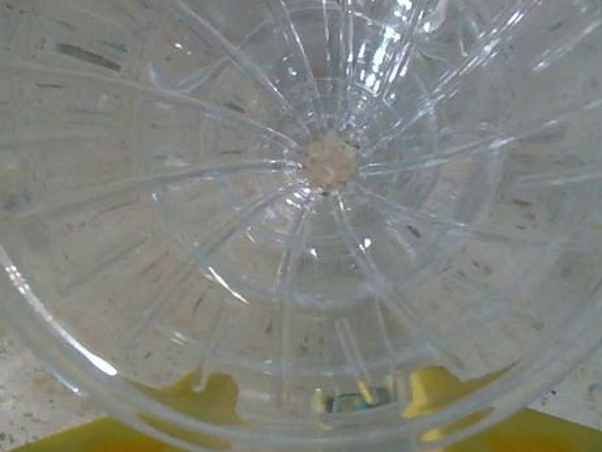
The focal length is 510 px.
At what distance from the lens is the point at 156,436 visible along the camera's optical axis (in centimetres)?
7.2

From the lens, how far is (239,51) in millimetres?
151

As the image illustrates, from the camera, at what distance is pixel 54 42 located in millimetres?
157

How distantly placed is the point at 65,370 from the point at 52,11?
0.110 metres

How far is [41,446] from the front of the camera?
0.069 m

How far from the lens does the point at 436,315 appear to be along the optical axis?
0.141 meters

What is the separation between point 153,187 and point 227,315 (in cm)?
4.3

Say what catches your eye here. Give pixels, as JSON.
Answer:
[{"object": "clear dripper", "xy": [328, 161]}]

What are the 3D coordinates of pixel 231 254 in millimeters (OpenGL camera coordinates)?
(-20, -8, -149)

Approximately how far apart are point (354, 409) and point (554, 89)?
0.348ft

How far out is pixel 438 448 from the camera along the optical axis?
77 mm

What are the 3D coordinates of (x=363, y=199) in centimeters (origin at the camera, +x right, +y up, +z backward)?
(1.8, 0.8, -14.6)

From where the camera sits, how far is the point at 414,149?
144 millimetres

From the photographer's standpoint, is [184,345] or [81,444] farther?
[184,345]

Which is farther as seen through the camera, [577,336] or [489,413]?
[577,336]

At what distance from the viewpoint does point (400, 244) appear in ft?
0.471

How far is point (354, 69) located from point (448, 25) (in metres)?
0.030

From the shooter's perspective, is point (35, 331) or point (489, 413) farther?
point (35, 331)
